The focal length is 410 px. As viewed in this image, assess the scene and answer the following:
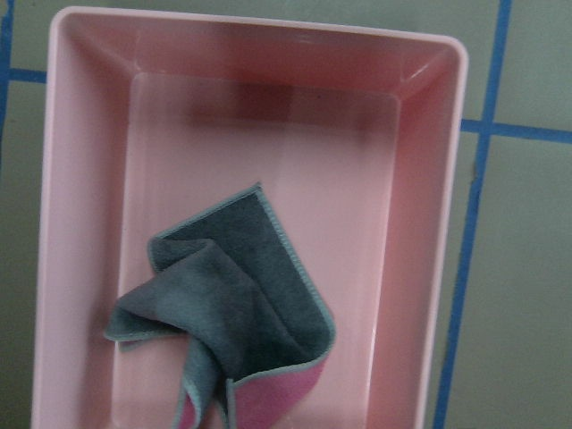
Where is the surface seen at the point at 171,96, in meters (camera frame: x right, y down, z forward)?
(-0.095, -0.096, 0.339)

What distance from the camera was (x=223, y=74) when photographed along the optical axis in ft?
1.081

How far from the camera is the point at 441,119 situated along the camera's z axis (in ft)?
0.861

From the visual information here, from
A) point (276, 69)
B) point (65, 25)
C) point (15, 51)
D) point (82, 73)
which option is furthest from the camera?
point (15, 51)

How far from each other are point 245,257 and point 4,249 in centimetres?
20.4

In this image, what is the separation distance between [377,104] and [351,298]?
0.541 feet

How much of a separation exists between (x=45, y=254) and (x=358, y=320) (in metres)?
0.243

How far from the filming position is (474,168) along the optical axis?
1.140ft

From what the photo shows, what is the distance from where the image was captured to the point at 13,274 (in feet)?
1.149

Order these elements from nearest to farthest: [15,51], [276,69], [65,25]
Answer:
[65,25] < [276,69] < [15,51]

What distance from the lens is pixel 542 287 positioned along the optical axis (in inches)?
13.99

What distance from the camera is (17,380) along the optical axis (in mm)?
356

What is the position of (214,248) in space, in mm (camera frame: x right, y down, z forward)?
(-56, 27, 323)

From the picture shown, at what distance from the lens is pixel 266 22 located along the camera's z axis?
244 mm

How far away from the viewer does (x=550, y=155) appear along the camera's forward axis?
34.7 centimetres

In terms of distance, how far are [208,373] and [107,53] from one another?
237mm

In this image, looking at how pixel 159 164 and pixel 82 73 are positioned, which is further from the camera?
pixel 159 164

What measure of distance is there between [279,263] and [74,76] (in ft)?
0.660

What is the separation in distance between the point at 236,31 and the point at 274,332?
22.6cm

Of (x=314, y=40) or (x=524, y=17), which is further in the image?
(x=524, y=17)

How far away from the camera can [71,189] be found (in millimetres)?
273

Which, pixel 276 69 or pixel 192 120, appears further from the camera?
pixel 192 120

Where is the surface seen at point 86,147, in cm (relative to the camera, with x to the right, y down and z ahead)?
(-13.9, -4.6, 28.6)
